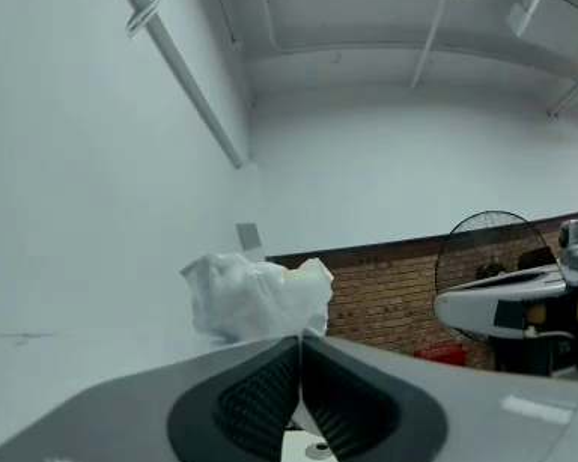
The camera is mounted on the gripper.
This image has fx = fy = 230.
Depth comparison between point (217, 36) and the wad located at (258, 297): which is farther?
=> point (217, 36)
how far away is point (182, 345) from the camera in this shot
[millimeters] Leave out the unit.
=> 812
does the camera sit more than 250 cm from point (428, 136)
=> No
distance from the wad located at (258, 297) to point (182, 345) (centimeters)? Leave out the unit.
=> 91.3
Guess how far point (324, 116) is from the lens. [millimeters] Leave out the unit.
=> 2014
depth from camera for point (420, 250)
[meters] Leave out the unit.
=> 1.728
